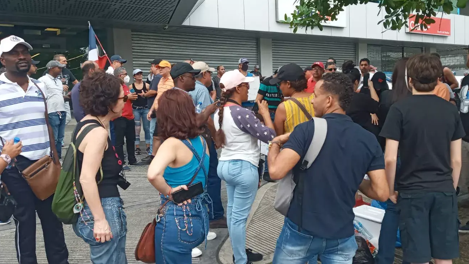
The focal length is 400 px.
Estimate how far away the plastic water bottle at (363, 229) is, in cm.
377.3
